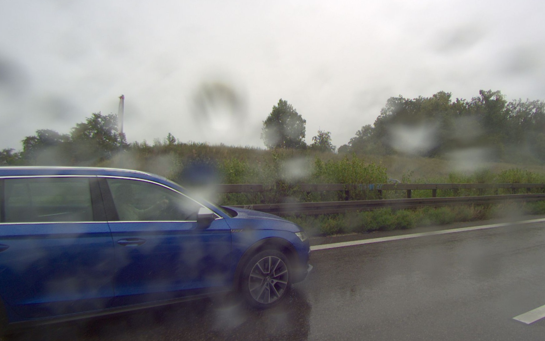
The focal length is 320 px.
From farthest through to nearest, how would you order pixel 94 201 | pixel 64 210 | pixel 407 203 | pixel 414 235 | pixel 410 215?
pixel 407 203, pixel 410 215, pixel 414 235, pixel 64 210, pixel 94 201

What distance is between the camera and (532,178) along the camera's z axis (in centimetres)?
1456

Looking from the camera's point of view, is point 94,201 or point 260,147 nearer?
point 94,201

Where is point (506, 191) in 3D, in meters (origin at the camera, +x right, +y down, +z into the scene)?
(9.98, 0.86, 13.64)

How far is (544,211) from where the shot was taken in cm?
1311

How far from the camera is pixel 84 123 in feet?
212

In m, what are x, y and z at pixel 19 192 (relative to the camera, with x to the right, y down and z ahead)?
(-2.12, 0.18, 2.75)

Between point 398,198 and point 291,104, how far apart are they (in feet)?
179

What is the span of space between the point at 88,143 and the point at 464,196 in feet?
201

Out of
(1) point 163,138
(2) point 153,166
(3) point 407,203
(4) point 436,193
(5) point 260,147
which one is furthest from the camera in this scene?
(5) point 260,147

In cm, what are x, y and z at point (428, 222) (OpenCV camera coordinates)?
(471, 150, 965)

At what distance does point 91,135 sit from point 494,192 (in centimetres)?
6838

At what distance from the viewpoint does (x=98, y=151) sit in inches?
2480

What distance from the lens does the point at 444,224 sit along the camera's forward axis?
9.56m

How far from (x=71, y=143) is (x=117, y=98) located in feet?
188

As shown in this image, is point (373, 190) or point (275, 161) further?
point (373, 190)

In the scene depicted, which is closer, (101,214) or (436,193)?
(101,214)

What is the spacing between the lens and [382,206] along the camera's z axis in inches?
351

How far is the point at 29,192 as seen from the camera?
2.64 m

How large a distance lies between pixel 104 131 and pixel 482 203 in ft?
228

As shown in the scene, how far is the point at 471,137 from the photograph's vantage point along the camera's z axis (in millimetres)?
78577

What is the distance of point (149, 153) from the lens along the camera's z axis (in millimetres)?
34626

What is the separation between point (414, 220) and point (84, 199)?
8.60 m
